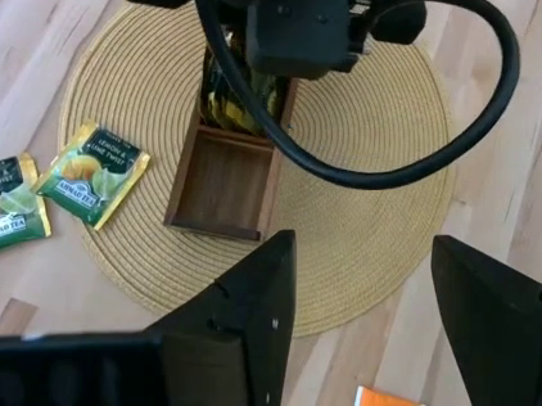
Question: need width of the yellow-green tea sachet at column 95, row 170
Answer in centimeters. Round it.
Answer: 7 cm

